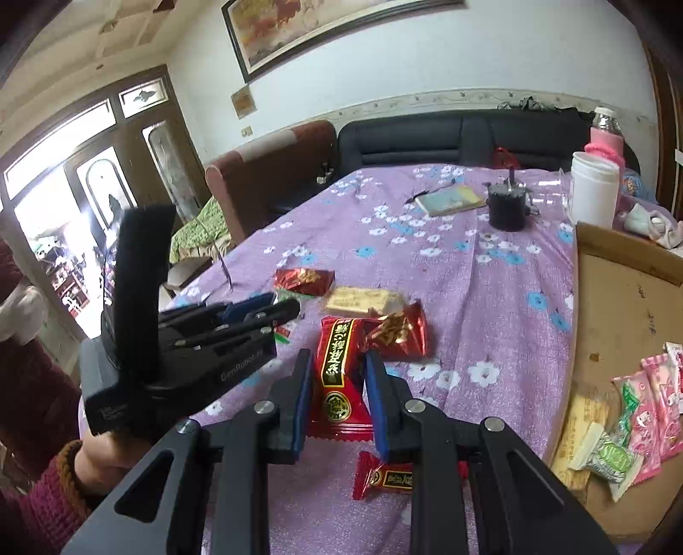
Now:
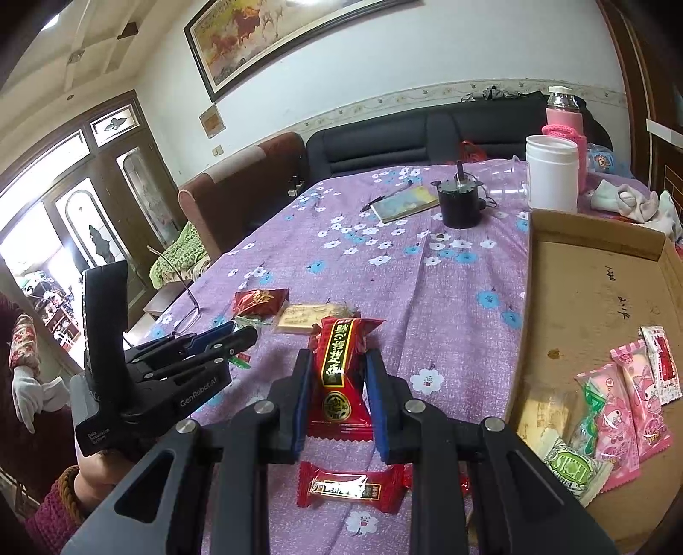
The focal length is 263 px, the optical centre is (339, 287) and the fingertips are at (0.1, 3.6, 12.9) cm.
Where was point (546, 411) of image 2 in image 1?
[592, 407]
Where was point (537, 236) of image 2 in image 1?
[579, 248]
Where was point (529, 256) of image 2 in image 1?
[576, 265]
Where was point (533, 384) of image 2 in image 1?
[579, 382]
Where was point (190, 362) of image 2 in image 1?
[227, 331]
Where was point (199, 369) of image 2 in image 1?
[243, 339]
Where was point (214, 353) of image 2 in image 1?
[258, 322]
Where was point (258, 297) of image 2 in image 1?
[303, 276]
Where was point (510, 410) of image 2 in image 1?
[565, 403]
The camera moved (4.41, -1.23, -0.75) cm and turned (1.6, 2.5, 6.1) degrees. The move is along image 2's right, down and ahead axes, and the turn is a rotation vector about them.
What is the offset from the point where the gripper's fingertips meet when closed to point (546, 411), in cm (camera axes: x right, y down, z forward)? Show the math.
Same point in image 1: (592, 407)
Lens distortion: too large to triangulate
Depth by eye: about 11.2 cm
Right of the camera: about 13.0 cm
Down from the camera: about 7.8 cm
From the fingertips = (right, down, depth) - fingertips = (13.0, 7.8, 11.2) - (0.1, 3.6, 12.9) = (12.9, 4.2, -1.7) cm
Is that point where the fingertips would close? no
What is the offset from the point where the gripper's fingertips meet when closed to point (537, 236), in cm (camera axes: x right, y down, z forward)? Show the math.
Same point in image 1: (579, 248)
Lens distortion: too large to triangulate
Depth by eye: about 23.3 cm
Right of the camera: about 22.6 cm
Down from the camera: about -5.8 cm
From the fingertips = (right, down, depth) - fingertips = (22.6, -5.8, 23.3) - (0.1, 3.6, 12.9) = (22.5, -9.4, 10.4) cm
Is that point where the fingertips would close? no
